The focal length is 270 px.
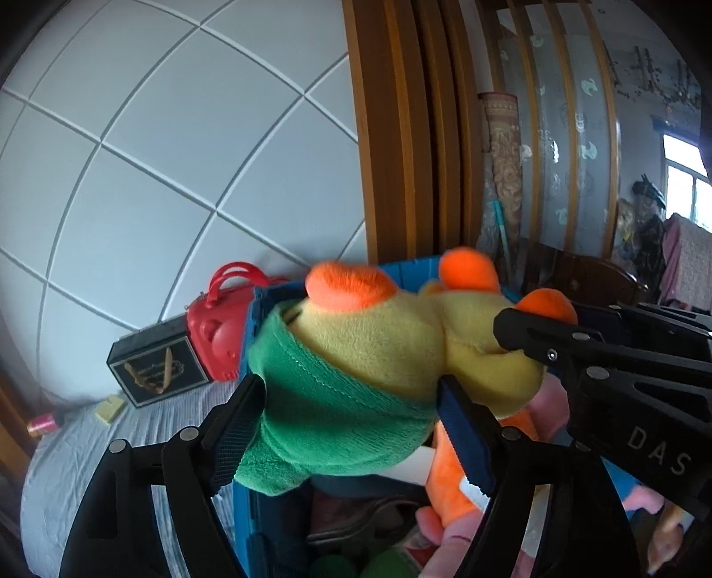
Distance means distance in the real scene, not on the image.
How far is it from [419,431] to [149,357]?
0.707 meters

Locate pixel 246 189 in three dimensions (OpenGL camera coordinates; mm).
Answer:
(-280, 305, -653)

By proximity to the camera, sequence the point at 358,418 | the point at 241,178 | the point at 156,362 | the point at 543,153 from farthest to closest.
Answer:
the point at 543,153 > the point at 241,178 > the point at 156,362 > the point at 358,418

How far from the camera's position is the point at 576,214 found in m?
0.902

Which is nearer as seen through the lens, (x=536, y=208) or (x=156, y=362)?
(x=156, y=362)

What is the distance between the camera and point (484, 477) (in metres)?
0.058

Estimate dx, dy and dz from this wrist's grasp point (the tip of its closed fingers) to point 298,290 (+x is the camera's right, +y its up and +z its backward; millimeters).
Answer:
(-96, 59, -367)

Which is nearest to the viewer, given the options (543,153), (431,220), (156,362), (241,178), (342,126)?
(156,362)

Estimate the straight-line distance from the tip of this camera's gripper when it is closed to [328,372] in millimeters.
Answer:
29

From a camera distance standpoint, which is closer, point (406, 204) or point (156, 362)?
point (156, 362)

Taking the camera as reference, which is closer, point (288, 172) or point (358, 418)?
point (358, 418)

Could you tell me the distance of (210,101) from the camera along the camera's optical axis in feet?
1.622

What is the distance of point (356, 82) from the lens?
1.899 feet

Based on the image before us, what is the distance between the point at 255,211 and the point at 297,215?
12.7 cm

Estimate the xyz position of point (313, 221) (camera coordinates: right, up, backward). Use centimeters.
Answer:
(-11.1, 24.4, -78.7)

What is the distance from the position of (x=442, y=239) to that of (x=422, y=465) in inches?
32.19

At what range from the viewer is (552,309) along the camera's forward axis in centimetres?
10.1

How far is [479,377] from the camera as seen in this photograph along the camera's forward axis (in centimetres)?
10.8

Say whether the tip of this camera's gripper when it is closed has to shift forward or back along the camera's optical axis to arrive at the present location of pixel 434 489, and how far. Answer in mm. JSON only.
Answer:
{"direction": "forward", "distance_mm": 43}

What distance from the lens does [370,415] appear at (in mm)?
101

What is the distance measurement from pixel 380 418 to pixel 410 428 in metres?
0.015

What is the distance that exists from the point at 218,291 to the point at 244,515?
53.1 centimetres

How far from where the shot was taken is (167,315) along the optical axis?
0.661 meters

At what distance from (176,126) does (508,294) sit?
81.4 cm

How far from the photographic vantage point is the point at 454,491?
0.513 ft

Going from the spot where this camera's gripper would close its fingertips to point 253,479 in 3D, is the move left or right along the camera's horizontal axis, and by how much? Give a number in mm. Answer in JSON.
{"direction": "left", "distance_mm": 47}

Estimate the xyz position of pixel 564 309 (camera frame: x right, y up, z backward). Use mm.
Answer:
(98, -3, -98)
